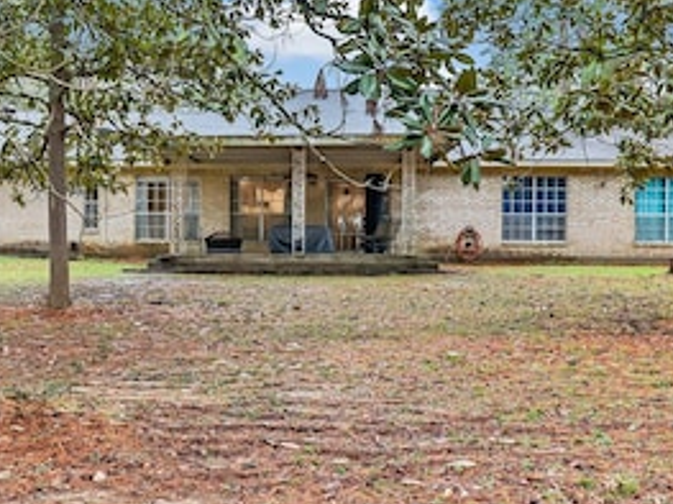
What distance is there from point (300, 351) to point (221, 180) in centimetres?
1398

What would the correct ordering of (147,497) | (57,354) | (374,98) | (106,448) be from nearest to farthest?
(374,98), (147,497), (106,448), (57,354)

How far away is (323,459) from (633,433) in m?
1.73

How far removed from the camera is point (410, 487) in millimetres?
3506

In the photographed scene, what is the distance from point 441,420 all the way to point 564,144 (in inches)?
175

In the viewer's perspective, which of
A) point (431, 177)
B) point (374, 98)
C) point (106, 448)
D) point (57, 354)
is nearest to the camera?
point (374, 98)

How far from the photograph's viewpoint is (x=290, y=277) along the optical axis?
51.0ft

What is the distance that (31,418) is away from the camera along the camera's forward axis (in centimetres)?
438

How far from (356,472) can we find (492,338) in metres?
4.20

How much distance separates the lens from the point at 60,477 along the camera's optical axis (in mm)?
3569

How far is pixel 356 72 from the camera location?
2.18 m

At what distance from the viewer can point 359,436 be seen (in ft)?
14.3

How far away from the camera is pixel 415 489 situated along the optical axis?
3469 millimetres

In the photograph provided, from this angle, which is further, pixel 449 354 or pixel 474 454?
pixel 449 354

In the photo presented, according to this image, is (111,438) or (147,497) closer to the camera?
(147,497)

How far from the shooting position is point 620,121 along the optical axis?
25.6 ft

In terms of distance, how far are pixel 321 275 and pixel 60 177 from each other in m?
7.78

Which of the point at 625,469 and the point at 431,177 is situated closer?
the point at 625,469

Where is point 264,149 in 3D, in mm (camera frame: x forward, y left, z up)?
(17952, 1648, 2327)

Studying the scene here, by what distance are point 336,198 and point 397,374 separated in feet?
51.9

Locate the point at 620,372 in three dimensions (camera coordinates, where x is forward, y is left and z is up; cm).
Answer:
(608, -212, -90)

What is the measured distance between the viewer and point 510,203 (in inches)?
784

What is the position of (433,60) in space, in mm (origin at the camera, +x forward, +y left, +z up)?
(2247, -272, 542)
